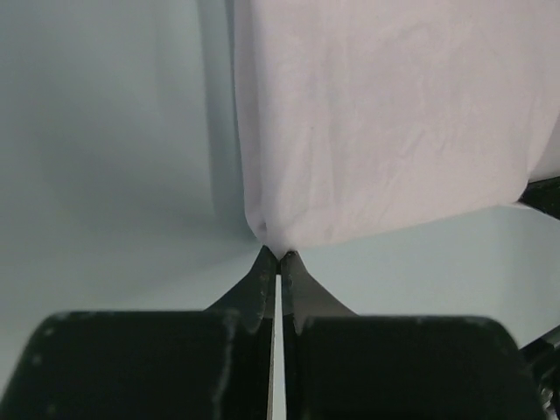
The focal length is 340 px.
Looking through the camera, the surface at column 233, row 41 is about 12.0 cm away.
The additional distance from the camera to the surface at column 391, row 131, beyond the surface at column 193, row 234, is 2.8 cm.
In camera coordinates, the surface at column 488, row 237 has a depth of 24.1 cm.
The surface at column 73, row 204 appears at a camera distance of 11.4 cm.
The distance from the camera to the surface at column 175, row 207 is 13.0 cm.
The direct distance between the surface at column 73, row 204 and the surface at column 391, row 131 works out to 13.9 cm.
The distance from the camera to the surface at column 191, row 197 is 13.2 cm.
